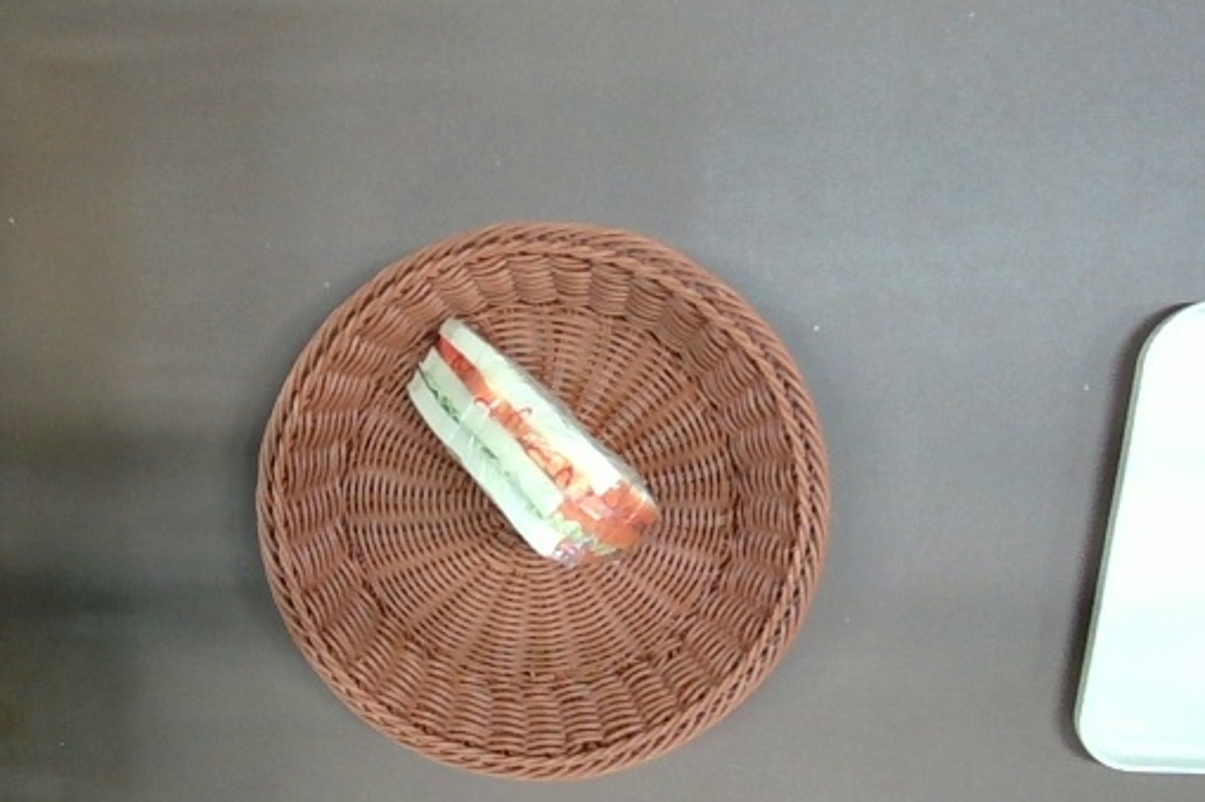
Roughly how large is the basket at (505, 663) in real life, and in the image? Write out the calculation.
Physical size ≈ 29.2 cm
Edge pixels: (259, 501), (827, 501)
Apparent size = 827 − 259 = 568 px
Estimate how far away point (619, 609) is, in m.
0.525
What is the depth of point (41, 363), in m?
0.529
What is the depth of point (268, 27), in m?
0.478
